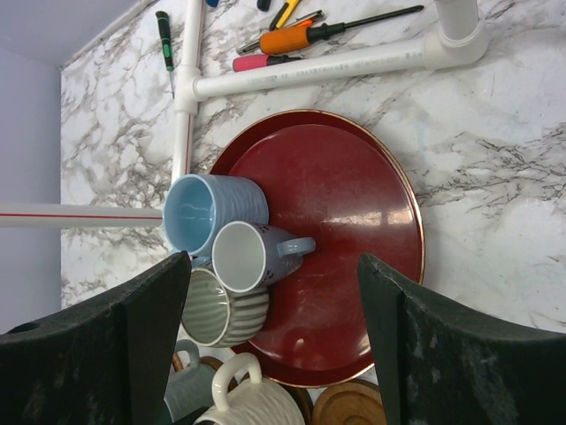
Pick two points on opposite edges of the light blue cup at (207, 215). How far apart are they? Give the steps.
Real size: about 12.4 cm
Edges: (164, 215), (268, 215)
Size in pixels = 268 - 164 = 104 px
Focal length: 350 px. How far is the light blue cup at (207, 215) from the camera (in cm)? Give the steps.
Distance = focal length * real size / size in pixels = 350 * 12.4 / 104 = 41.7 cm
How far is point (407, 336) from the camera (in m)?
0.088
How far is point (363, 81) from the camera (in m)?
0.368
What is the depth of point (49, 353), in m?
0.061
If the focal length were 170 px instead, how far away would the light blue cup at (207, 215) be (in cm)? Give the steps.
Distance = focal length * real size / size in pixels = 170 * 12.4 / 104 = 20.3 cm
